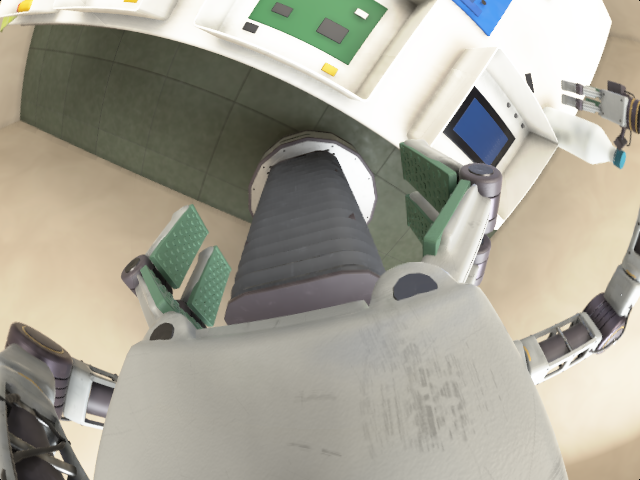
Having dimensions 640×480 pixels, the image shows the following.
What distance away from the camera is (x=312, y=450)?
0.070 feet

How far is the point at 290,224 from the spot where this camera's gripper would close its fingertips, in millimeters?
397

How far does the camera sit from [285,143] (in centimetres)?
90.5

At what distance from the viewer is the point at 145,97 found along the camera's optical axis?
0.885m

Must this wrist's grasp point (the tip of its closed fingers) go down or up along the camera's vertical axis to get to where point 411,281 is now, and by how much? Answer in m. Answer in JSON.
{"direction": "down", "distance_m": 0.022}

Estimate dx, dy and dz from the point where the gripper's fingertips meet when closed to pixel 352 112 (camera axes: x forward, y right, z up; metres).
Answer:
(0.291, 0.072, 0.232)

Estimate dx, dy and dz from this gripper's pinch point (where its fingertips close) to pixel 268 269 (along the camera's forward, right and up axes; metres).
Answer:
(0.279, -0.080, -0.066)

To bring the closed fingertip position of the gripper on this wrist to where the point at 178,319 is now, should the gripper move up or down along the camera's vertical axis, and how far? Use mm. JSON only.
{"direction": "down", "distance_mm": 34}

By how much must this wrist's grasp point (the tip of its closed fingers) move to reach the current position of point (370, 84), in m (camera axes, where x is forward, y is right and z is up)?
(0.200, 0.091, 0.237)

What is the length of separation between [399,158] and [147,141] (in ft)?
4.667

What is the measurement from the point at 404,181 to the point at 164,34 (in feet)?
4.254

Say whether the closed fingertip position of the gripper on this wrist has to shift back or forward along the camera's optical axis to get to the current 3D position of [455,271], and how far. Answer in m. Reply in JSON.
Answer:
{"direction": "back", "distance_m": 0.081}

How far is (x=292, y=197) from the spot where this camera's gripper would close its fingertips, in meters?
0.526

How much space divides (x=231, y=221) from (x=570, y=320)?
147.5cm

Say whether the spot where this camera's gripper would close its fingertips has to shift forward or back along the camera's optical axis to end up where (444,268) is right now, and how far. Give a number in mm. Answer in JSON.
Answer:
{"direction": "back", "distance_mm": 80}

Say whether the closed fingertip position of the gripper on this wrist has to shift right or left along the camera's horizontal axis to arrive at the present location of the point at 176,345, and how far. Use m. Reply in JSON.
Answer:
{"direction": "left", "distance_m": 0.020}

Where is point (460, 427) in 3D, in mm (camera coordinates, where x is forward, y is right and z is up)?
(19, 16, -22)

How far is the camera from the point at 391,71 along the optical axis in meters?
0.369

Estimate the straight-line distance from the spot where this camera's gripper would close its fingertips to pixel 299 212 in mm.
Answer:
426

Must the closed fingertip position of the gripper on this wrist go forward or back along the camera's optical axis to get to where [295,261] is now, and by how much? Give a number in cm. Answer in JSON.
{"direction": "forward", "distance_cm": 29.8}
